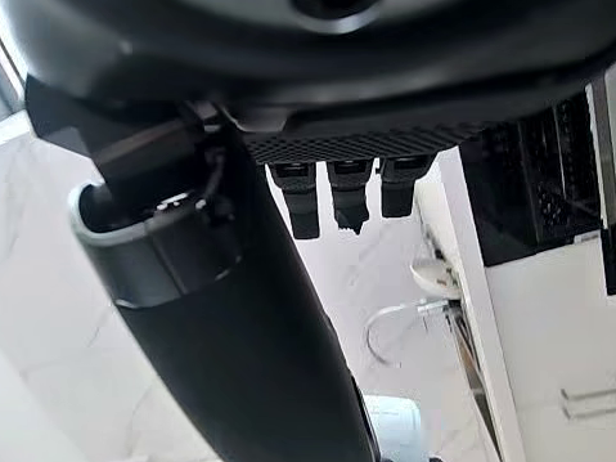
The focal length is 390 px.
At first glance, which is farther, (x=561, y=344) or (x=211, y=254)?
(x=561, y=344)

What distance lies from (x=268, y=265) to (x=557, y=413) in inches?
41.84

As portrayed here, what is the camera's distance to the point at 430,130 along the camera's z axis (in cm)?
7.2

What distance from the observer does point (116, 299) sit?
0.216ft

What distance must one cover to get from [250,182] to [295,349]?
3.4cm

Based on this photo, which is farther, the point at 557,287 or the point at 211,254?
the point at 557,287

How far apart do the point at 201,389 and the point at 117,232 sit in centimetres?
3.4

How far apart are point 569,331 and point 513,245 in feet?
0.778

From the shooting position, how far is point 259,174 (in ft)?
0.243

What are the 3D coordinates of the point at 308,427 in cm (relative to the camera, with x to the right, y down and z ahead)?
(0.0, 4.3, 8.2)

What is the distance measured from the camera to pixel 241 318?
0.230ft

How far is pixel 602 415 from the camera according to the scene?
85.0 centimetres

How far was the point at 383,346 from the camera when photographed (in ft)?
4.688

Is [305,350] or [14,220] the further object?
[14,220]

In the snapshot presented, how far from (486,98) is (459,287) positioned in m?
0.786

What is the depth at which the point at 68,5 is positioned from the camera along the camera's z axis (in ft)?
0.141

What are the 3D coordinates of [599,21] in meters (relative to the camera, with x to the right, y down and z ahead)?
(0.034, -0.024, 0.048)

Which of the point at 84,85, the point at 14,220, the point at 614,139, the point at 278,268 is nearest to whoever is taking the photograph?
the point at 84,85

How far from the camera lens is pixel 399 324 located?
138.8 centimetres

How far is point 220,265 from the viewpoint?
0.066m

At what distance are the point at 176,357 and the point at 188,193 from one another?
0.101 ft

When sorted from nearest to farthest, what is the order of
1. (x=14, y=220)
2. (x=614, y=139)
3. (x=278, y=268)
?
1. (x=278, y=268)
2. (x=614, y=139)
3. (x=14, y=220)

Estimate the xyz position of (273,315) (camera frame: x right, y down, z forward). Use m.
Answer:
(-0.007, 0.017, 0.074)
